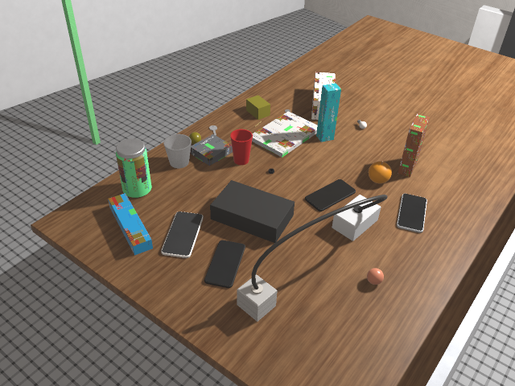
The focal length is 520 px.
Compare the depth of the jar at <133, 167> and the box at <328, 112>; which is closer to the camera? It's the jar.
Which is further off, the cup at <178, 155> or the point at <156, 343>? The point at <156, 343> is further away.
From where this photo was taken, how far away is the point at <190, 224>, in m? 1.39 meters.
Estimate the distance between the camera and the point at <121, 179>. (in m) Somewhere near 1.45 meters.
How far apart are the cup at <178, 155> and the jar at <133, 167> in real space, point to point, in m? Estimated: 0.18 meters.
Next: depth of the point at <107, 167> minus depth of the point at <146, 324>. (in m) 0.81 meters more distance.
